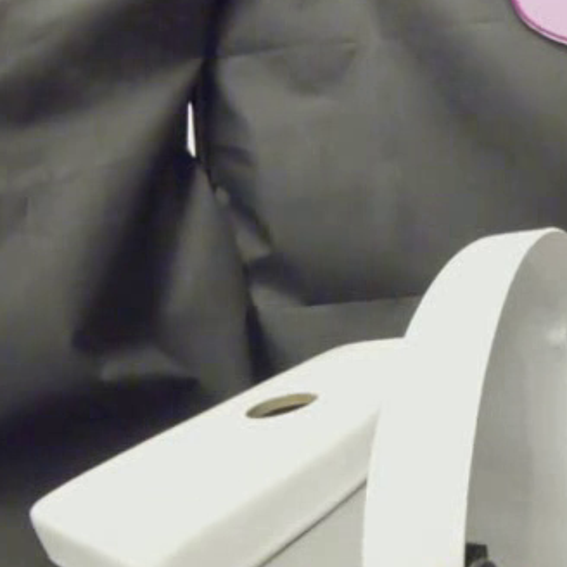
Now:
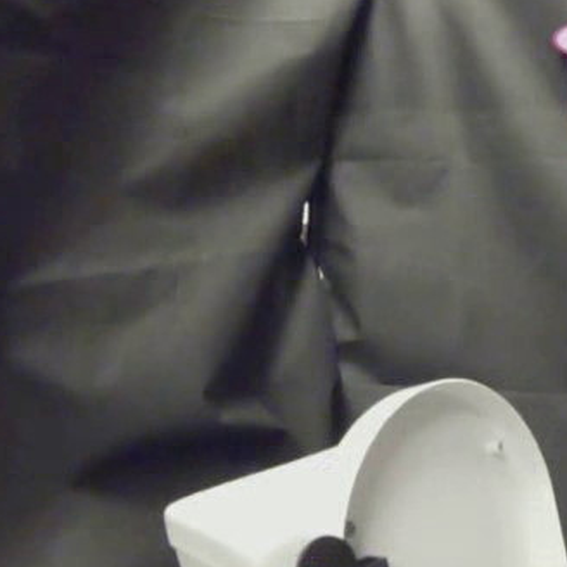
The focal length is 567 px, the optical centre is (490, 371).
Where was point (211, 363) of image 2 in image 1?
[80, 305]
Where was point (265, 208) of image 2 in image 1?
[135, 113]
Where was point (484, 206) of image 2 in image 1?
[404, 84]
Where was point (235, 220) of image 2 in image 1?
[99, 130]
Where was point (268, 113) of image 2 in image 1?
[144, 6]
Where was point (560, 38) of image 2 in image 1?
out of view
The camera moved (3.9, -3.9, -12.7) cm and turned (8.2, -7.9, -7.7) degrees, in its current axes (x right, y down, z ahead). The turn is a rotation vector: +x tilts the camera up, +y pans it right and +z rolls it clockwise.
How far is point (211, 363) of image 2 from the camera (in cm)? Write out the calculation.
Match in image 1: (80, 305)
Lens distortion: too large to triangulate
Depth ≈ 56.4 cm
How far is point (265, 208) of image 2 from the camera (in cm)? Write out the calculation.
Match in image 1: (135, 113)
Lens distortion: too large to triangulate
Depth ≈ 64.4 cm
